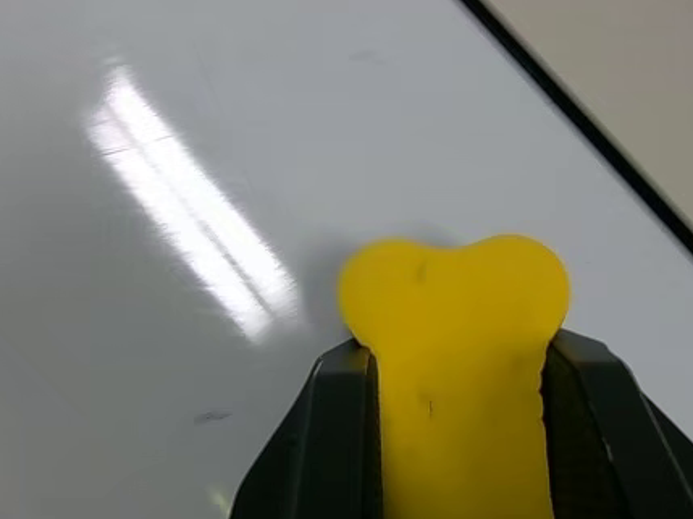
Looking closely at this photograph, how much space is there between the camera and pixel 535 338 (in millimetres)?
89

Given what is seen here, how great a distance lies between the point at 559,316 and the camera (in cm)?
9.0

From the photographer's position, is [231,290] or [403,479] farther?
[231,290]

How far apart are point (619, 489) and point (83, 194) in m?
0.10

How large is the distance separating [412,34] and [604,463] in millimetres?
94

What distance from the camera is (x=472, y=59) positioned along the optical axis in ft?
0.42

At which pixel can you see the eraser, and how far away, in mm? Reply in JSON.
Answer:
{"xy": [454, 393], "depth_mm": 87}

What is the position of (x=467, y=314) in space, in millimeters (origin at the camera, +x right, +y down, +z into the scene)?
(18, 8, 91)

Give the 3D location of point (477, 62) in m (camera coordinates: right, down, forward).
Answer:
(0.027, -0.040, 0.129)

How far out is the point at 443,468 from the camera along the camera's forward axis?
8.3 centimetres

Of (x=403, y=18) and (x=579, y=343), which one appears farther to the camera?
(x=403, y=18)

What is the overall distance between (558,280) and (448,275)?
16 mm

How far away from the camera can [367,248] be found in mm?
98

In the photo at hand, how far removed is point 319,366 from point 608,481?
41mm

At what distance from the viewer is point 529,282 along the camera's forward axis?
0.09m

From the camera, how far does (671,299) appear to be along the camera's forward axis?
118 millimetres

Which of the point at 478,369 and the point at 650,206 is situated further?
the point at 650,206

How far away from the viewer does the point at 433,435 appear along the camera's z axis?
0.09 m
